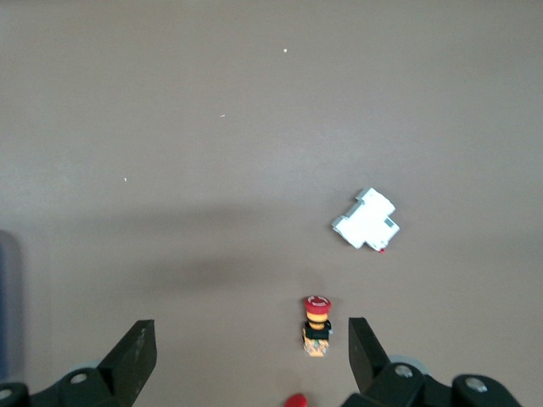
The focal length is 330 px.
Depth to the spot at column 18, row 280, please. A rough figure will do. ~48 centimetres.
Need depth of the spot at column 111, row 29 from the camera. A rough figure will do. ~45 centimetres.
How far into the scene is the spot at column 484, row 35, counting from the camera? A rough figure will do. ~46 centimetres.
